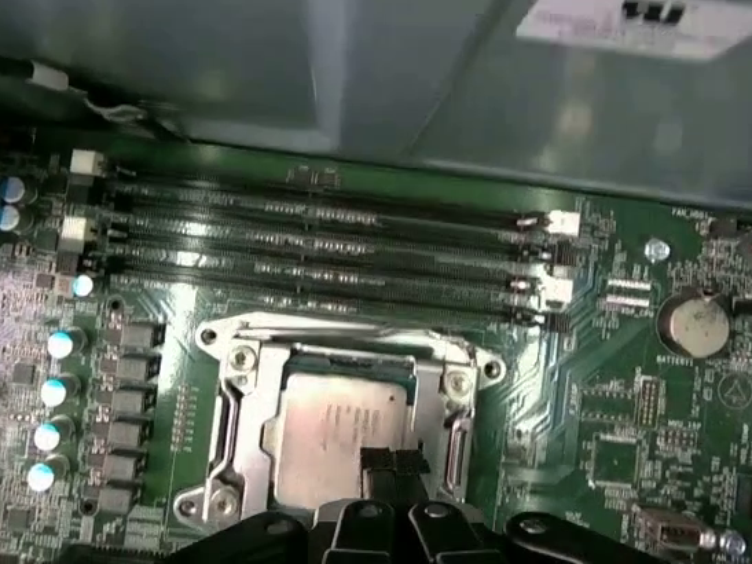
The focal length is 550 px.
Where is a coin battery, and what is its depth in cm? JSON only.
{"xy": [692, 326], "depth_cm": 17.8}
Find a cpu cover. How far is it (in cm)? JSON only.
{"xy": [237, 416], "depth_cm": 17.3}
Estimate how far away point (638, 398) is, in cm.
18.2
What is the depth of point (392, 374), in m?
0.176
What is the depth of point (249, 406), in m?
0.173
